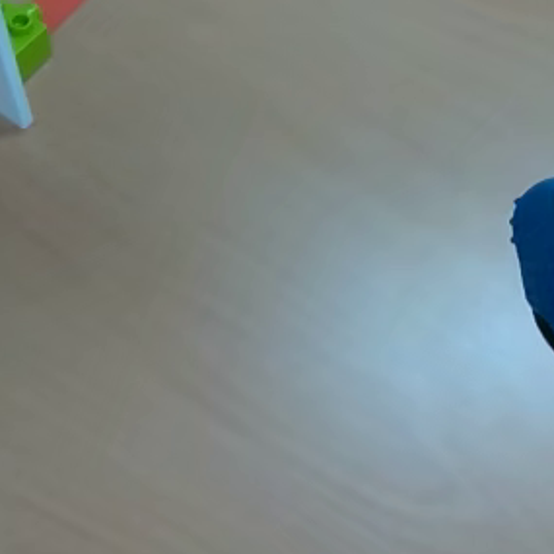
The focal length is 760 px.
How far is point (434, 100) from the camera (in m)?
0.35
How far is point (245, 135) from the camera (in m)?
0.33
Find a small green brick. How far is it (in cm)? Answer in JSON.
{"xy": [24, 24], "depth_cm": 31.9}
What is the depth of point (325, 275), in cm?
30.7
